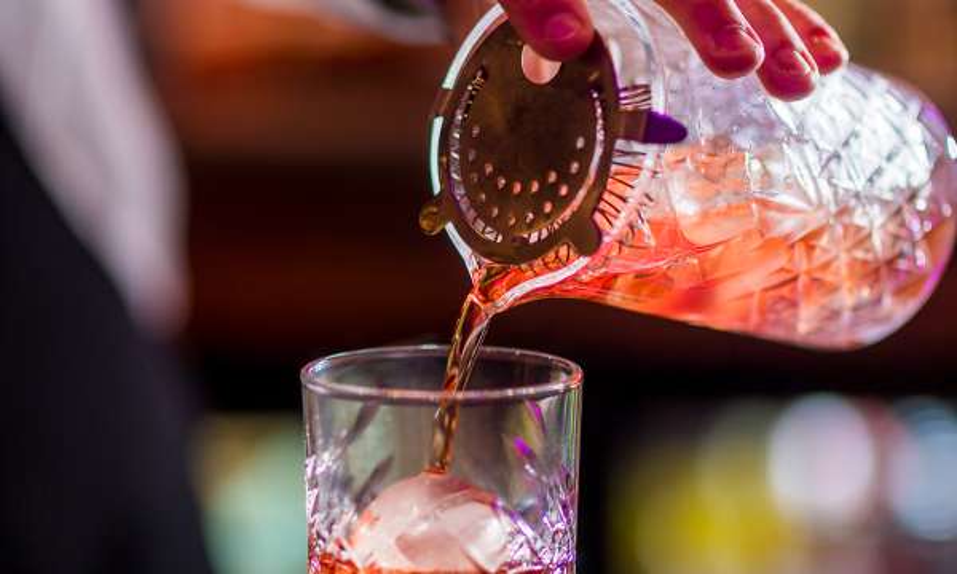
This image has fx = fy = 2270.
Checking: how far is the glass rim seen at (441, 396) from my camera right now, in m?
Maybe 0.679 meters.
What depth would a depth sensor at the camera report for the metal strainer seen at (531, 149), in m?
Estimated at 0.707 meters.
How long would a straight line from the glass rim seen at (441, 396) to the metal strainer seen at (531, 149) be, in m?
Close to 0.085 meters.
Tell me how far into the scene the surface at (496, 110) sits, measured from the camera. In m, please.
I'd say 0.719 meters.
